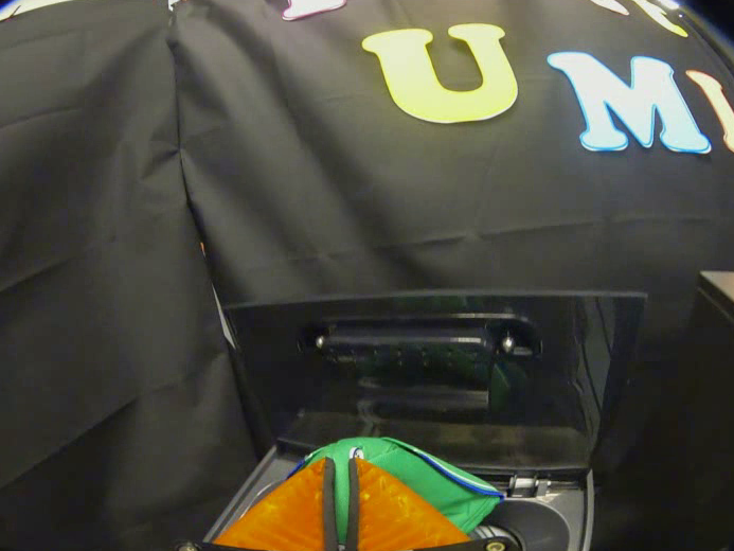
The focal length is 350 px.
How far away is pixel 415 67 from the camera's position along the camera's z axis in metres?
0.639

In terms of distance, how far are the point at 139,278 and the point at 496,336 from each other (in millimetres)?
635

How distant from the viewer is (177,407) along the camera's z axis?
1.928ft

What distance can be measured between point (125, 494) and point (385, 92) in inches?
44.20

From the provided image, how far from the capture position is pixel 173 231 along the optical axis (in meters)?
0.640

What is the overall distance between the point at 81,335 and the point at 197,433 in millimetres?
346

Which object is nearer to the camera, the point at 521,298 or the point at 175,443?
the point at 521,298

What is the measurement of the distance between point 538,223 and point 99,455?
1043 millimetres

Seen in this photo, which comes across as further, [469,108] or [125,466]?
[469,108]

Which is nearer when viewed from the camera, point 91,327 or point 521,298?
point 521,298

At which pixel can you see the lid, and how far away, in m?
(434,375), 0.265 m

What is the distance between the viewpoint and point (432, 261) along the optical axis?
738 mm

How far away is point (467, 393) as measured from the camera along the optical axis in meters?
0.262

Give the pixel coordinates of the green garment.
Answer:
(418,482)

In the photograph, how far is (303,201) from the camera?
731 millimetres

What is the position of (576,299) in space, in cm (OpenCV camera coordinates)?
(14.8, 1.4, 21.2)

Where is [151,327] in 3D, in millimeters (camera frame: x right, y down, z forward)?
(-421, 106, 580)

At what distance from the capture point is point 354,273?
773mm

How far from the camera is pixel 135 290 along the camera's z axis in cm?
56.4
